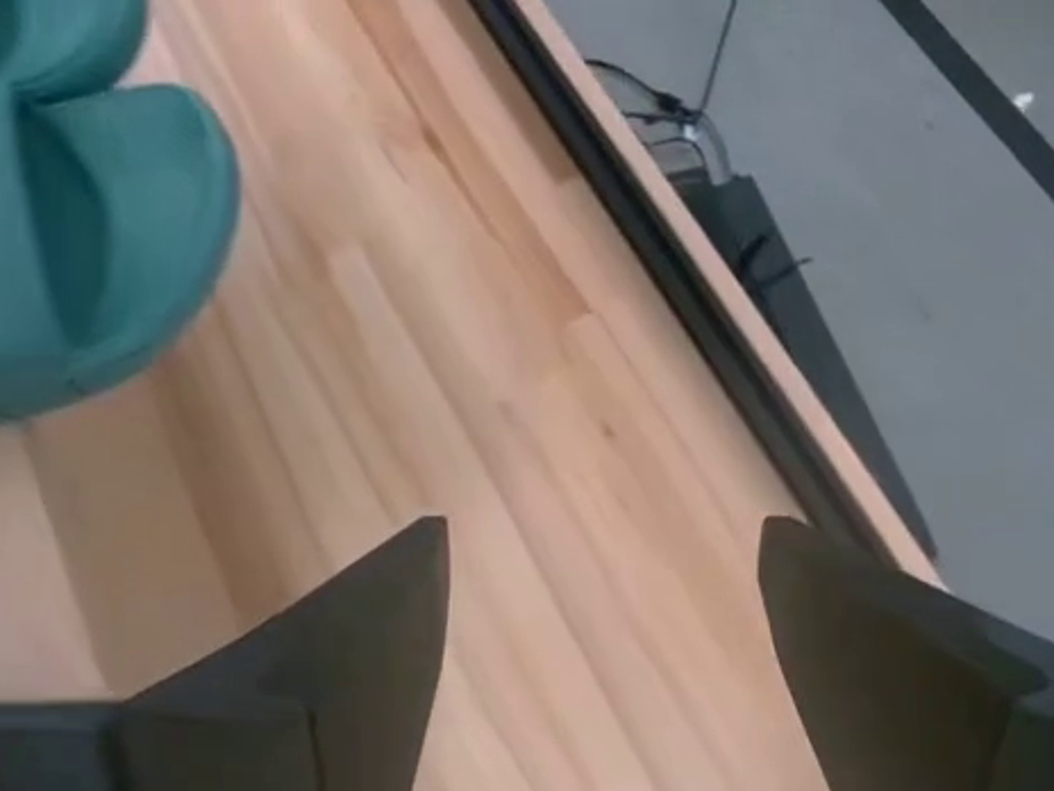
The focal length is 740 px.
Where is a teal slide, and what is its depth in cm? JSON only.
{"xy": [30, 223], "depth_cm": 21.5}
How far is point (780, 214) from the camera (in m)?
1.412
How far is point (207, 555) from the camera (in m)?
0.378
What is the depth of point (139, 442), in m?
0.396
